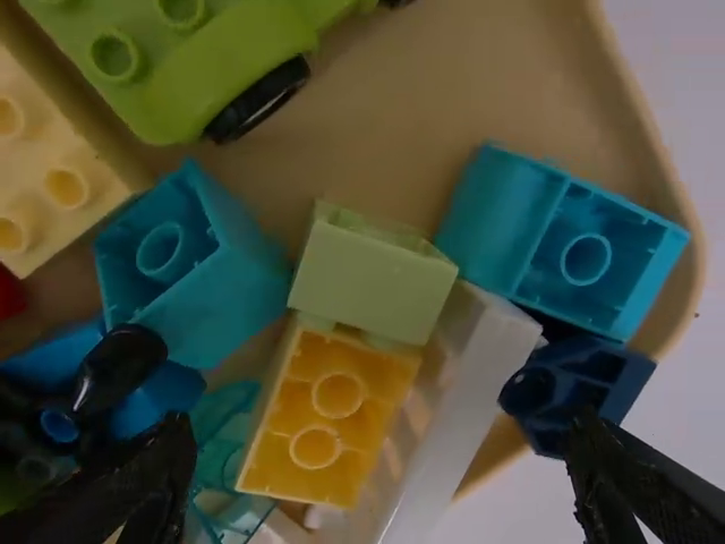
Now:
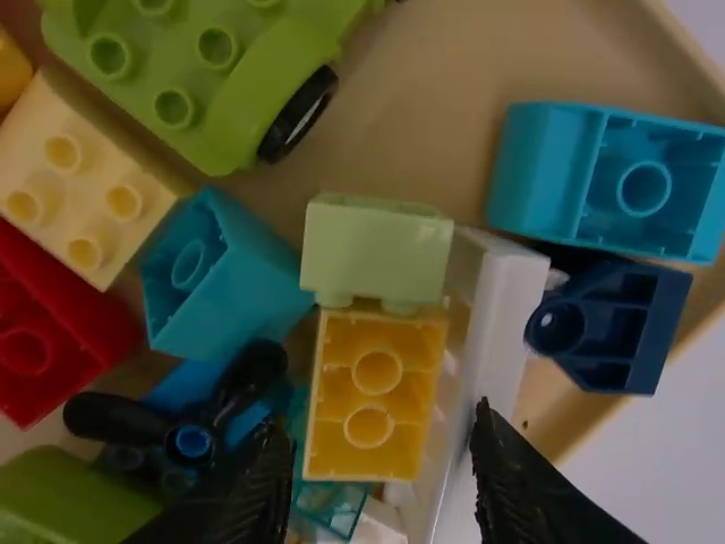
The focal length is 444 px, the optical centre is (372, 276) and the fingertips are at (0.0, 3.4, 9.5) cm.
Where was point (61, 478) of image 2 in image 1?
out of view
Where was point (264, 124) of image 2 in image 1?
[220, 101]
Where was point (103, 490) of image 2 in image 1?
out of view
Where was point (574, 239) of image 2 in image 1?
[514, 294]
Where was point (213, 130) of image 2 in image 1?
[158, 93]
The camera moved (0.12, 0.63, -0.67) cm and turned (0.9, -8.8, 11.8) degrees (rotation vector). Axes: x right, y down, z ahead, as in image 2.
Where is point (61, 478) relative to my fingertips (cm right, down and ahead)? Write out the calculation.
Same point in image 1: out of view, so can't triangulate
Estimated depth ≈ 11.8 cm
Right of the camera ≈ -8.4 cm
Down from the camera ≈ 5.5 cm
Offset = (right, down, depth) - fingertips = (-8.4, 5.5, 11.8) - (0.0, 3.4, 9.5) = (-8.4, 2.1, 2.3) cm
If I closed now, would that point be between the fingertips? no
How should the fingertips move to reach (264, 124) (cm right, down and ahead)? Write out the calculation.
Same point in image 1: (220, 101)
Lens distortion: small
With the camera's turn undone = (220, 101) rotated by (-0.9, 8.8, -11.8) degrees = (263, 143)
Disparity in y = 143 - 124 = 19 px
Pixels from centre = 143 - 276 = -133 px
Depth = (focal length × move down - pixels from centre × move ahead) / disparity = (444 × 0.63 - (-133) × (-0.67)) / 19 = (279.72 - 89.11) / 19 = 190.61 / 19 = 10.0 cm
Right of the camera = (x - centre x) × depth / focal length = (264 - 372) × 10.0 / 444 = -2.4 cm
Down from the camera = (y - centre y) × depth / focal length = (124 - 276) × 10.0 / 444 = -3.4 cm
Offset = (right, down, depth) - fingertips = (-2.4, -3.4, 10.0) - (0.0, 3.4, 9.5) = (-2.4, -6.8, 0.5) cm
If I closed now, would that point be between the fingertips? no
